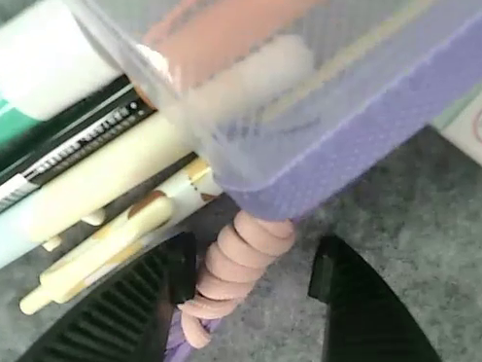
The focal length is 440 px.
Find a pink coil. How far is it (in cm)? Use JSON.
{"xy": [226, 279], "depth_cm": 11.0}
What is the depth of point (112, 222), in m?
0.109
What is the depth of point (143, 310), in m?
0.097
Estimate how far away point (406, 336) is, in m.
0.088
